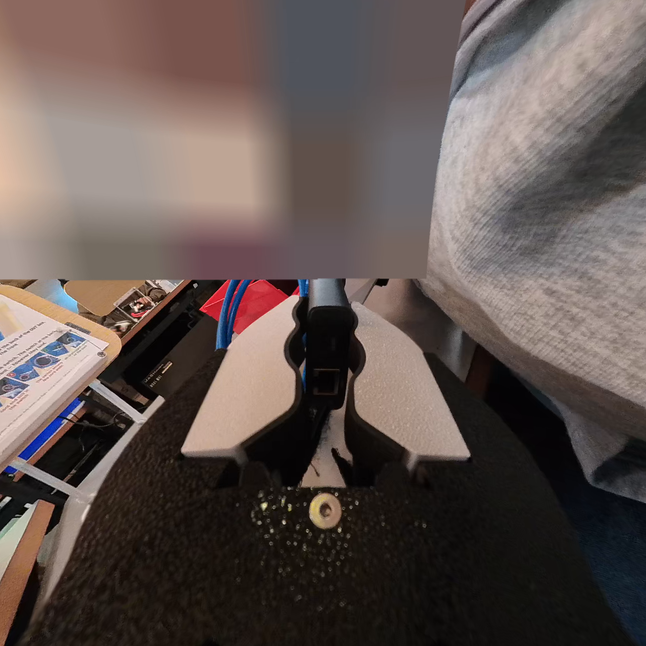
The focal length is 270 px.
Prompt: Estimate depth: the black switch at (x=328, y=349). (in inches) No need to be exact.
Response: 4 inches

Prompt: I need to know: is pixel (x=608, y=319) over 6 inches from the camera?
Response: no

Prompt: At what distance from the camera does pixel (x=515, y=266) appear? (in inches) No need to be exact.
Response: 3 inches

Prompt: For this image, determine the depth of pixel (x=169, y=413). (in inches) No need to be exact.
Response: 3 inches

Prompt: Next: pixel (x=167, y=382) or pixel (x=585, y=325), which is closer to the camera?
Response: pixel (x=585, y=325)

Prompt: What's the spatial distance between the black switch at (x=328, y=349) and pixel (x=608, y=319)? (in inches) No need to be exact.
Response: 3 inches

